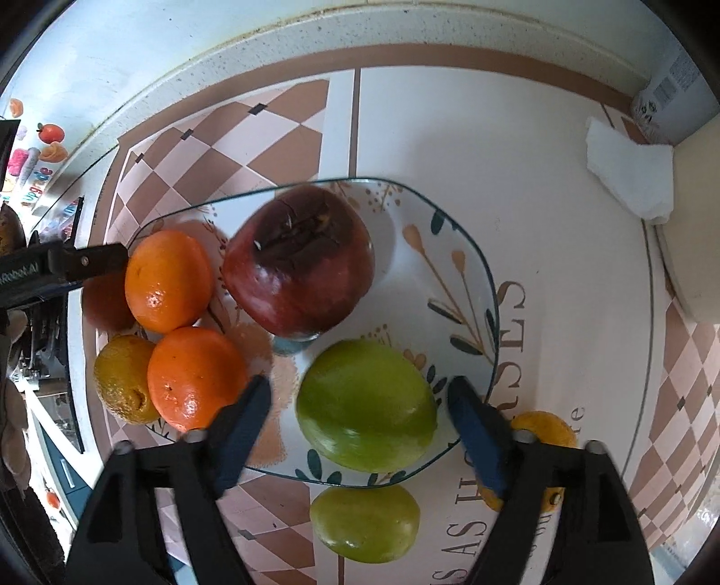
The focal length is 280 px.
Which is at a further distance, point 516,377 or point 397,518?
point 516,377

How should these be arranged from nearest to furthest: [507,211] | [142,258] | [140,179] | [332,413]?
[332,413] → [142,258] → [507,211] → [140,179]

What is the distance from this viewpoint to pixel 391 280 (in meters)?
0.143

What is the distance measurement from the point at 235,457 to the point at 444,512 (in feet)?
0.475

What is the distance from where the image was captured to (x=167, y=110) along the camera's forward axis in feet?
0.654

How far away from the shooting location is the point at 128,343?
129 mm

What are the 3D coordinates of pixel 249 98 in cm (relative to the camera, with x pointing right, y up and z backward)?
(-9.6, 18.2, -18.0)

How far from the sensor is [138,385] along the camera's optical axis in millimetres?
122

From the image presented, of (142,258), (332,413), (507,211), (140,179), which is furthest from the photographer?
(140,179)

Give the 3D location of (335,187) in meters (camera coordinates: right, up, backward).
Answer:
(-0.011, 0.060, -0.132)

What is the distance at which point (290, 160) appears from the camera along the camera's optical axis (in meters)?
0.167

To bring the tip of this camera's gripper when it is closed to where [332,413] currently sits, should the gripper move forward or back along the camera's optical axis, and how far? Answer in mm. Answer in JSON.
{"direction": "back", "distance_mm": 37}

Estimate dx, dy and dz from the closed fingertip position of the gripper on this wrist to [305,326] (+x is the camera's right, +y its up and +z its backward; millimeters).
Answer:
(-21, 28, 25)

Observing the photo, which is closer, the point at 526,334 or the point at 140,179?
the point at 526,334

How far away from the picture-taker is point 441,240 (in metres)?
0.124

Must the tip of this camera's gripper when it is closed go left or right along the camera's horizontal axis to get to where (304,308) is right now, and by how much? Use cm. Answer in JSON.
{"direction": "left", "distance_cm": 2.0}

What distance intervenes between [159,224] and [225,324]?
9.2cm

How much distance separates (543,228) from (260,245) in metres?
0.155

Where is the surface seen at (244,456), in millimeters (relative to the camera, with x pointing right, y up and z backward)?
(-39, -52, -79)

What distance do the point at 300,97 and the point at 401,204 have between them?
13.9 centimetres

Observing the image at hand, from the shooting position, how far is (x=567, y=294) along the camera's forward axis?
0.132m

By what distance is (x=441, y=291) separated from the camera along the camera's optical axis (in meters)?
0.133

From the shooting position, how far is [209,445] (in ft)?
0.218

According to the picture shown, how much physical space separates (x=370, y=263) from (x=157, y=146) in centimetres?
28.2

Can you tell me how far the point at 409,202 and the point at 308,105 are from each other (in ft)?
0.415

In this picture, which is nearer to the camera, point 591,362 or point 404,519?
point 404,519

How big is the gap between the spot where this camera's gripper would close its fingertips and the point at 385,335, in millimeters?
28
